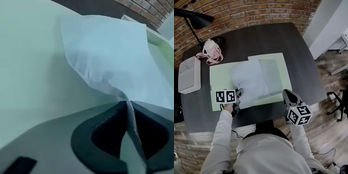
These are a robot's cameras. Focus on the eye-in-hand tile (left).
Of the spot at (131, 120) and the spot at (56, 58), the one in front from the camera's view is the spot at (131, 120).
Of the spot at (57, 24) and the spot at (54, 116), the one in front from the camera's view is the spot at (54, 116).
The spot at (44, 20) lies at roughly 0.138m from the camera.
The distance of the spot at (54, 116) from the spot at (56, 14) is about 0.166m.
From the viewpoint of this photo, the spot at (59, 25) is 0.152m away.
